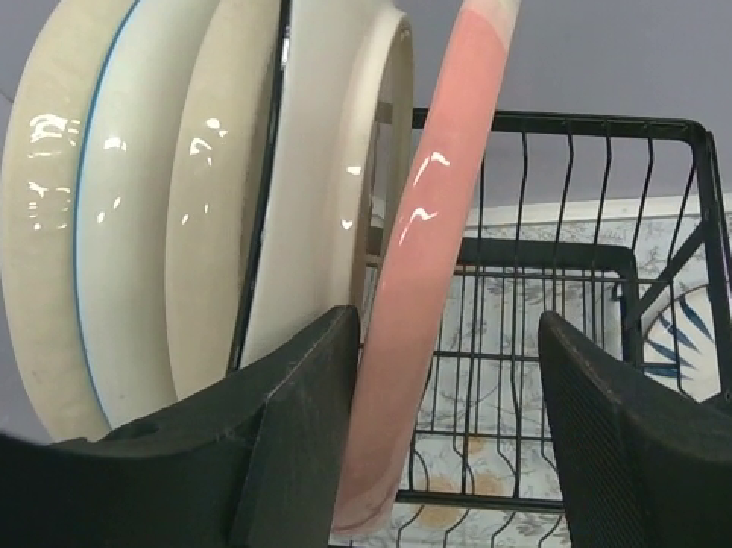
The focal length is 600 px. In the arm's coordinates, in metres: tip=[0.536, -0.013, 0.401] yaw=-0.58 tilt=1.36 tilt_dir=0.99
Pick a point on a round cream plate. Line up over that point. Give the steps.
Round cream plate: pixel (41, 155)
Spot straight below the gripper: (444, 320)
Offset right in the image: about -0.094 m
Offset up in the image: about 0.030 m
Image right, in the arm's axes = (cos(yaw), sin(yaw)) = (cos(-0.58), sin(-0.58)) = (0.836, -0.548)
Image up, in the arm's axes = (-sin(yaw), cos(yaw)) = (0.548, 0.836)
Move = offset right * image right + offset up * image up = -0.094 * (0.836, -0.548) + 0.030 * (0.548, 0.836) = (-0.062, 0.077) m
Target = tip + move = (0.536, -0.013) + (-0.062, 0.077) = (0.474, 0.064) m
Distance to move = sqrt((-0.062)^2 + 0.077^2) = 0.099 m
Lined up before the move (within 0.02 m)? 0.099 >= 0.02, so no
